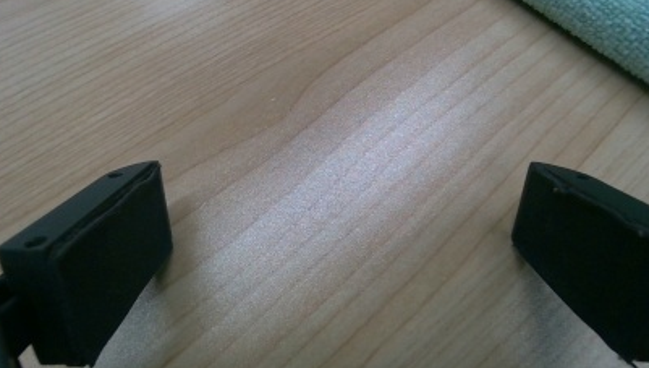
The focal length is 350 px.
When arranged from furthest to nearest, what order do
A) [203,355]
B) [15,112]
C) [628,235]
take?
1. [15,112]
2. [203,355]
3. [628,235]

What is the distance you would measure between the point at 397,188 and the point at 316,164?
2.5cm

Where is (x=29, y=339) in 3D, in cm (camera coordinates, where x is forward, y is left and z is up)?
(5.5, 4.7, -2.5)

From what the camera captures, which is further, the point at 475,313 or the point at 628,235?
the point at 475,313

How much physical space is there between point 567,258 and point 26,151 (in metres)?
0.14

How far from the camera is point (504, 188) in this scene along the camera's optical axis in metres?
0.10

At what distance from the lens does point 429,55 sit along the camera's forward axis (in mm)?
121

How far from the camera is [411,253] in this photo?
95mm

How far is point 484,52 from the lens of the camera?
0.401 ft

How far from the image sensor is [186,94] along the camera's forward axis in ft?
0.37

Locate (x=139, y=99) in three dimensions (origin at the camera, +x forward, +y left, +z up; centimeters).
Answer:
(11.1, 5.9, 2.7)

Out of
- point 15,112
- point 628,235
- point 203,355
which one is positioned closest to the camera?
point 628,235

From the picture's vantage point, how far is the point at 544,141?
0.11 meters

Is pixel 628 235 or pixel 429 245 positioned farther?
pixel 429 245

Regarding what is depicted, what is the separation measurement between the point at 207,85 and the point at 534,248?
0.10m

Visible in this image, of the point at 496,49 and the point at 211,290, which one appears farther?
the point at 496,49

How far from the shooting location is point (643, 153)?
4.29 inches

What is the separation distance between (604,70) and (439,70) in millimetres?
57

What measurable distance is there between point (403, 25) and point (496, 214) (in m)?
0.07

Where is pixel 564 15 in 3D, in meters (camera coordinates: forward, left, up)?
(0.122, -0.083, 0.059)

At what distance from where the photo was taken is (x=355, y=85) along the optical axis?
11.6cm

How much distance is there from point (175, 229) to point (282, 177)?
0.108 feet

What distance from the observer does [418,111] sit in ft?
0.37
